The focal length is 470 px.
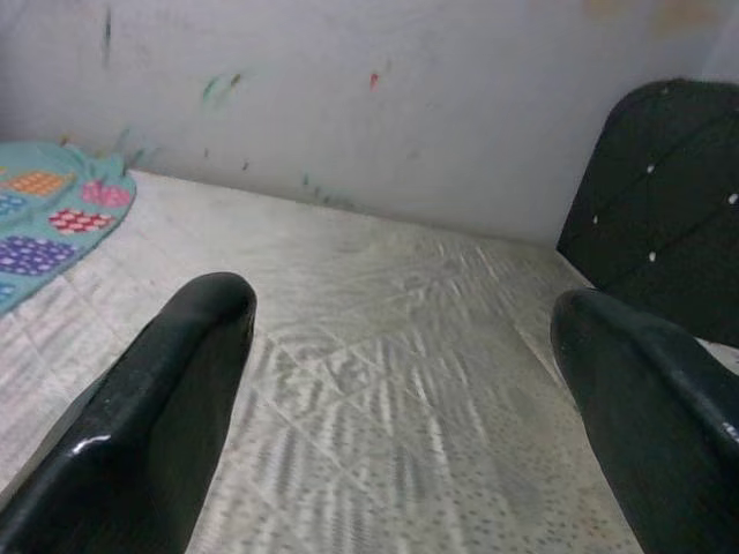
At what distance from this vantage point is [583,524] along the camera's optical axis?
54.3 centimetres

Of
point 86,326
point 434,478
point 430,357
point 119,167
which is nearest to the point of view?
point 434,478

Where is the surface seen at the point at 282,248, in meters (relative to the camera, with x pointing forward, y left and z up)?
(1.032, 0.204, 0.059)

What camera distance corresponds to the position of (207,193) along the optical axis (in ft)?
4.04

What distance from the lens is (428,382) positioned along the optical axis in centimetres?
71.8

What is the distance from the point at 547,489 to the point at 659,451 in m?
0.59

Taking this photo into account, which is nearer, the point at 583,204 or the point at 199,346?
the point at 199,346

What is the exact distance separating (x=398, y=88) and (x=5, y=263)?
0.96m

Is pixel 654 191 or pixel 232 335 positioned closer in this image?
pixel 232 335

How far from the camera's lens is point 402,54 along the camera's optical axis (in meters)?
1.22

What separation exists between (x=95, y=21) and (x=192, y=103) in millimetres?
283

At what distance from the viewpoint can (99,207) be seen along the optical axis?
1.00 metres

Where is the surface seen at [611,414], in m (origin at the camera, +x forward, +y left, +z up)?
(0.081, -0.041, -0.024)

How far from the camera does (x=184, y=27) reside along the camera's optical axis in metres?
1.17

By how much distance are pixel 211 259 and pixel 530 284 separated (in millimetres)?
744

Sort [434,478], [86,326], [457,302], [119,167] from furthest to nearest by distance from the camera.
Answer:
[119,167], [457,302], [86,326], [434,478]

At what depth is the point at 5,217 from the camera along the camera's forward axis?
0.87 meters

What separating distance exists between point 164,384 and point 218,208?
116.7cm

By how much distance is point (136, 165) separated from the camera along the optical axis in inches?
51.47

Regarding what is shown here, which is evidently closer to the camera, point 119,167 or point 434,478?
point 434,478

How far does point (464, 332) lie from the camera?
0.88m

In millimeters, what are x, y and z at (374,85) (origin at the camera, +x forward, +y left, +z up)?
(1246, 0, 506)

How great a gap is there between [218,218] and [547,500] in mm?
888
